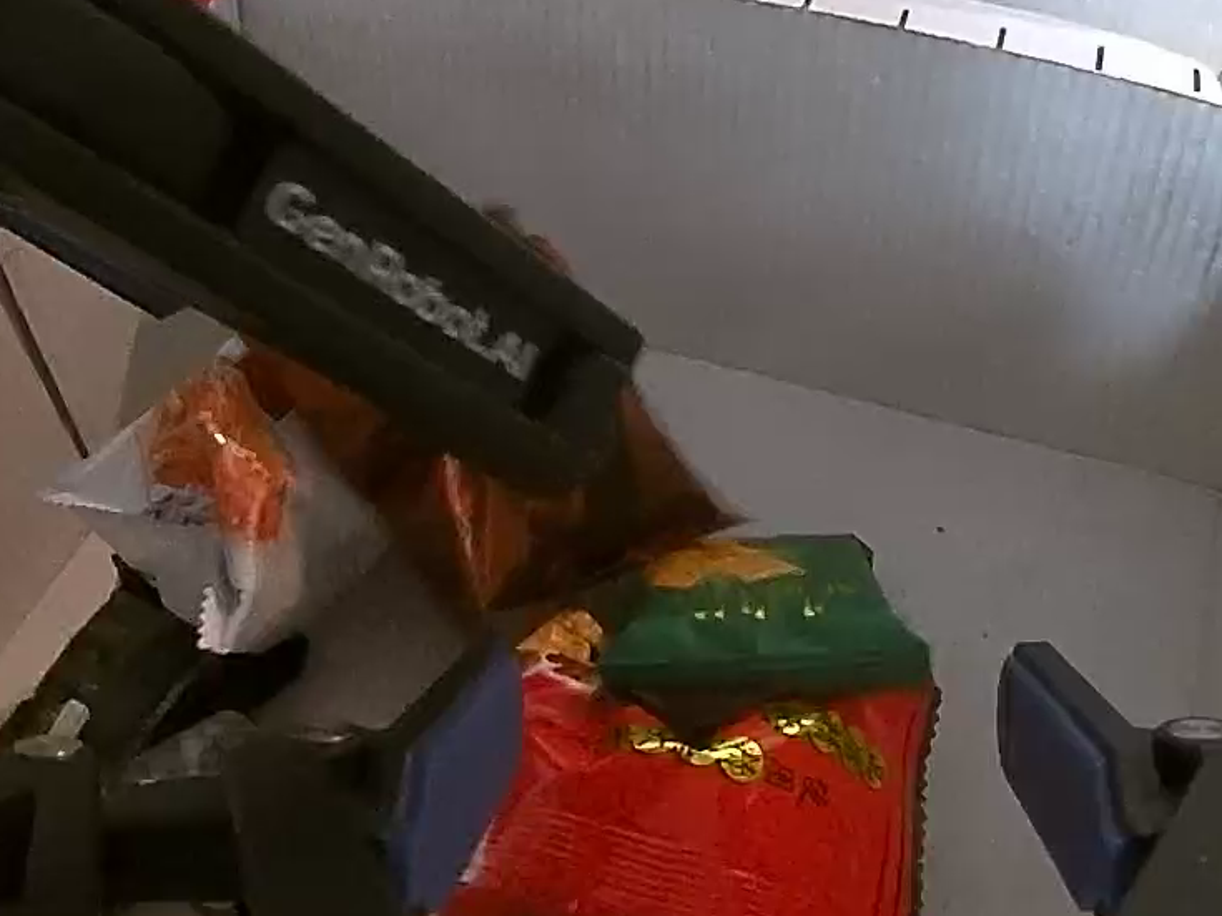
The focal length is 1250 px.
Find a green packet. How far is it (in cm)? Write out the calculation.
Location: (734, 617)
Edge pixels: (614, 624), (895, 614)
Apparent span = √((895 − 614)² + (624 − 614)²) = 281 px
True span ≈ 4.7 cm
Distance = focal length × true span ÷ apparent span = 1250 × 4.7 ÷ 281 = 20.9 cm
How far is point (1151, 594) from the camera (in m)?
0.276
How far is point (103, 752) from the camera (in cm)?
21.0
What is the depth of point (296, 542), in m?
0.225
